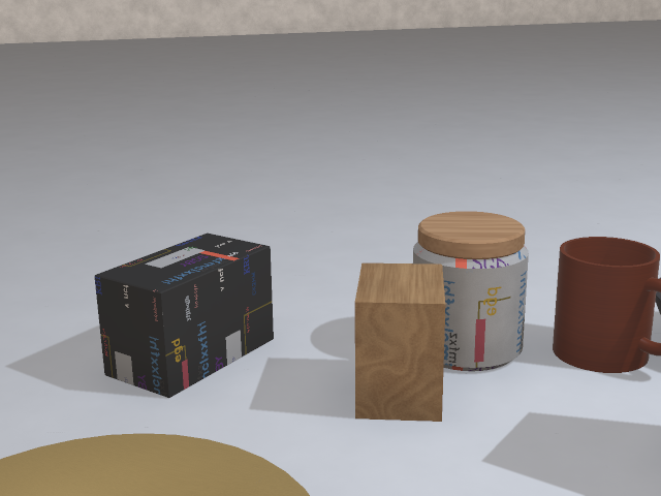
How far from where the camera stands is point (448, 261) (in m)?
0.639

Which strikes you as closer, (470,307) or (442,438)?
(442,438)

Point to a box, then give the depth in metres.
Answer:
(184, 312), 0.627 metres

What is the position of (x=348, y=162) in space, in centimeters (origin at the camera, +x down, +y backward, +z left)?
(-13.3, -135.6, -2.8)

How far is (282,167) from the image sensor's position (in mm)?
1328

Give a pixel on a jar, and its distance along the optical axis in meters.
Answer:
[478, 285], 0.636 meters

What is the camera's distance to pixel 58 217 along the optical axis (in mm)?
1084

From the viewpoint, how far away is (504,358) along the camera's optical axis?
66.1 centimetres

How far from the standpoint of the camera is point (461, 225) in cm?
66.6

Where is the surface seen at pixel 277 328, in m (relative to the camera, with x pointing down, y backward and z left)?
(0.069, -0.748, 0.046)

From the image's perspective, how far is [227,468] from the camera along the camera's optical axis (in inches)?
20.44

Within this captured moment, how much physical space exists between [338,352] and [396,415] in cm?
11.6

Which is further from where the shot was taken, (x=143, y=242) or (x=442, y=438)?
(x=143, y=242)

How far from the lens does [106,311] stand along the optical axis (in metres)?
0.643

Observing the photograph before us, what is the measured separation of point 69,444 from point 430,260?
0.283 metres

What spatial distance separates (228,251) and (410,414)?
0.198 m

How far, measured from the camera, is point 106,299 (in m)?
0.639

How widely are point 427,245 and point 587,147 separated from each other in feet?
2.900

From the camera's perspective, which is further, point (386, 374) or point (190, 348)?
point (190, 348)

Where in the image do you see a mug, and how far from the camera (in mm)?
[612, 305], 641 mm

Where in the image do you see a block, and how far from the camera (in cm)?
[400,342], 57.7 cm
